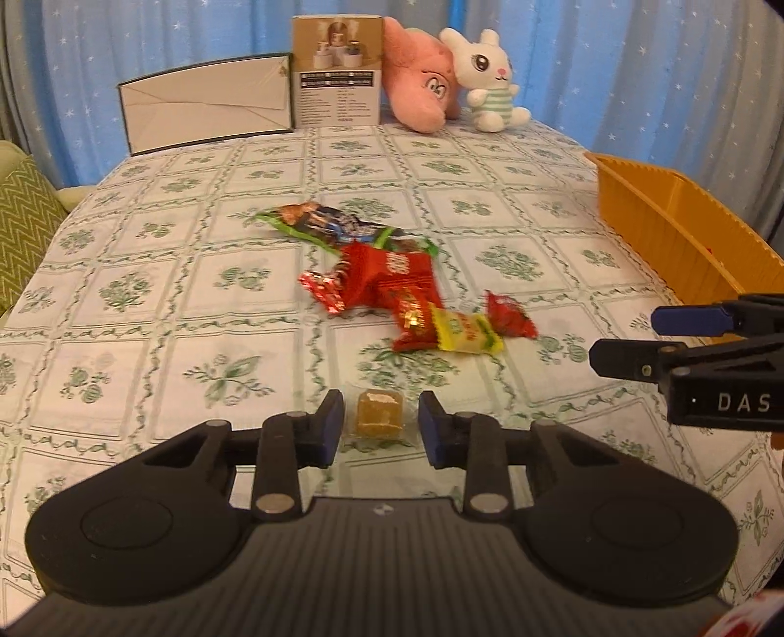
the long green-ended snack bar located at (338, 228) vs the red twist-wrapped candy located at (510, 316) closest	the red twist-wrapped candy
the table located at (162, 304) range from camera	22.2 cm
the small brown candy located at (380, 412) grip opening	2.2 cm
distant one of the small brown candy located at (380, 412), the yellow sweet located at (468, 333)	the yellow sweet
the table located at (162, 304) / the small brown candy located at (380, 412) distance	17.2 cm
